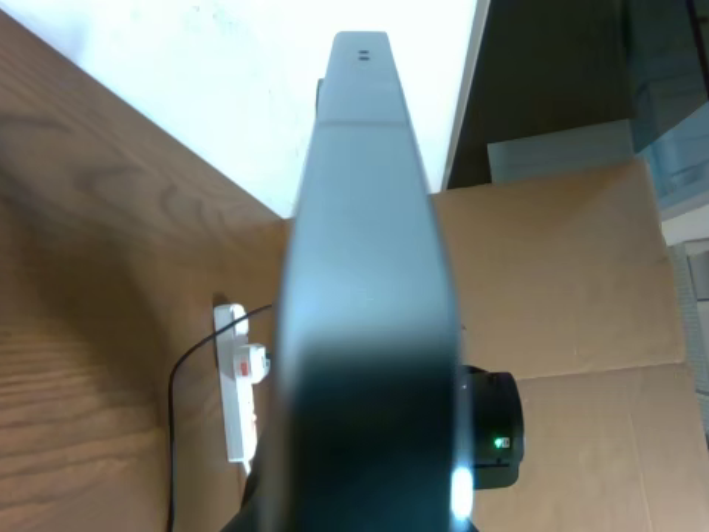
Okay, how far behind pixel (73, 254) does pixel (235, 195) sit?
Approximately 16.9 inches.
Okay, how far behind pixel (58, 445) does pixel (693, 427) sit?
Approximately 21.5 inches.
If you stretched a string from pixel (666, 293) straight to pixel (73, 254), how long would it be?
38.5 inches
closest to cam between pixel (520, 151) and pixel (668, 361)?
Pixel (668, 361), by the look of it.
